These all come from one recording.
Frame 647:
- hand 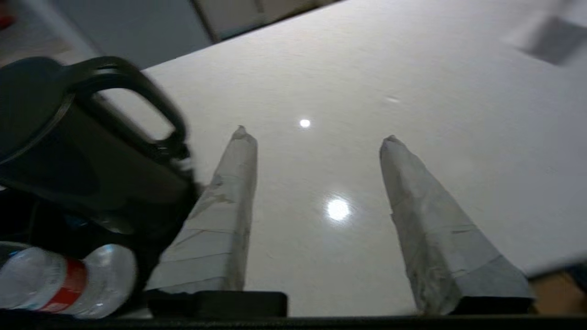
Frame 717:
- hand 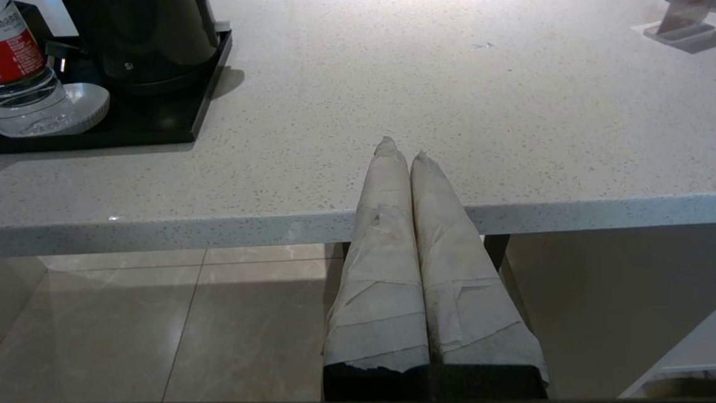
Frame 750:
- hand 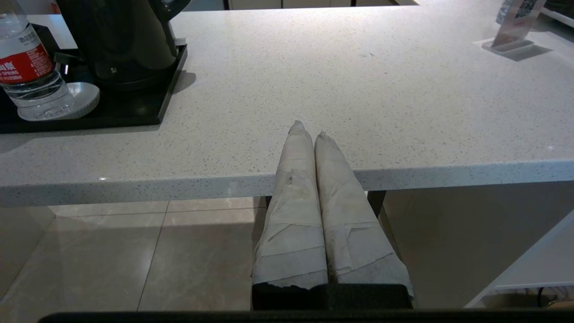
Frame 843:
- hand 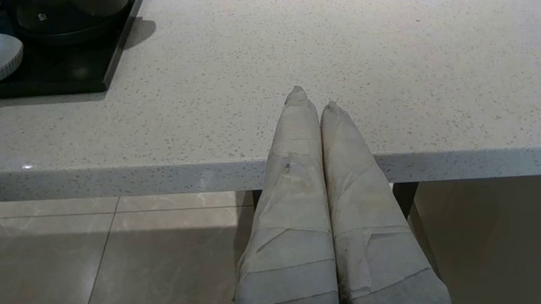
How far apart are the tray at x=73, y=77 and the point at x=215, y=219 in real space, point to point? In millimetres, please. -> About 910 mm
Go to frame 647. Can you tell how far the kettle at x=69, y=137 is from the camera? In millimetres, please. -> About 272 mm
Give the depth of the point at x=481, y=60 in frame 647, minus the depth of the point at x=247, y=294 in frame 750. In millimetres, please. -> -560 mm
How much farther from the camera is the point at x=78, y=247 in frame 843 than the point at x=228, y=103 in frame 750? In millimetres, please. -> 800 mm
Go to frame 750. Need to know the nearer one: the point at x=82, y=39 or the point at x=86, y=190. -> The point at x=86, y=190
